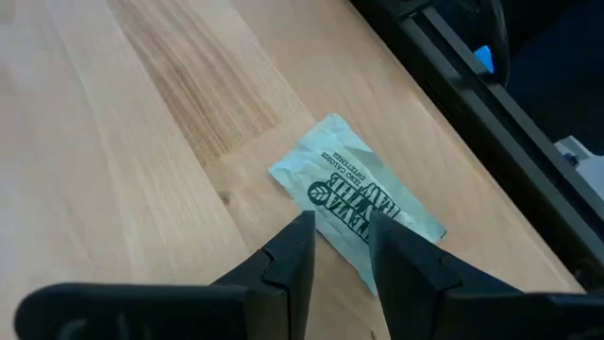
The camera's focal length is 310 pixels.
[request] Need depth of the black frame rail located at 491,124 from the camera. Tell me briefly.
[reply] The distance from the camera to the black frame rail located at 491,124 is 0.113m.
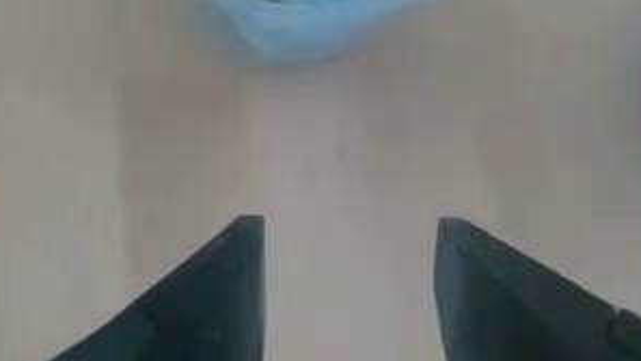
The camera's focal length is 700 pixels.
[request] Need depth of the spot at pixel 199,124 from the camera. Tell me briefly.
[reply] The distance from the camera to the spot at pixel 199,124 is 0.250m.
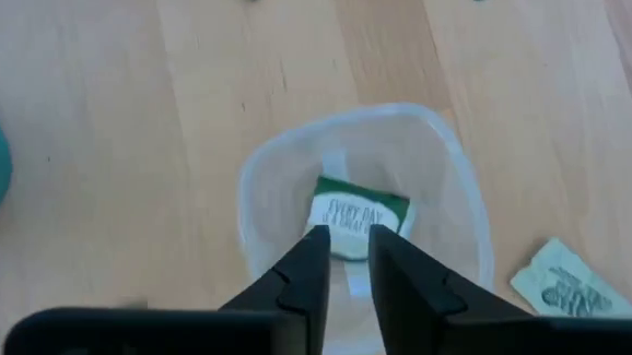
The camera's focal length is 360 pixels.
[request] Need depth of the spot at pixel 177,80 from the camera. Tell me briefly.
[reply] The distance from the camera to the spot at pixel 177,80 is 0.186m.
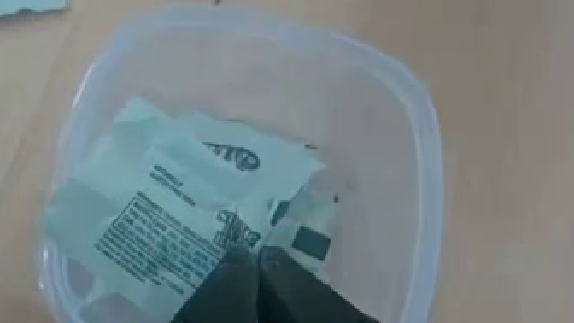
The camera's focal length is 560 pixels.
[request] Need depth of the spot at pixel 448,243 from the camera. Tell me briefly.
[reply] The distance from the camera to the spot at pixel 448,243 is 0.196m.
